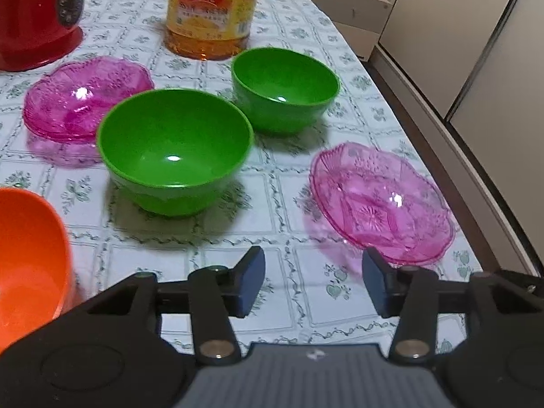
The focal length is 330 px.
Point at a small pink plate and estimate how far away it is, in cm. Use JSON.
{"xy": [367, 191], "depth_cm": 42.0}
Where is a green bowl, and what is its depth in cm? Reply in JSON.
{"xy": [171, 149], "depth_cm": 34.4}
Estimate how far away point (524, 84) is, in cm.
110.3
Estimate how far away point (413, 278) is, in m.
0.093
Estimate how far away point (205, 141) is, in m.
0.352
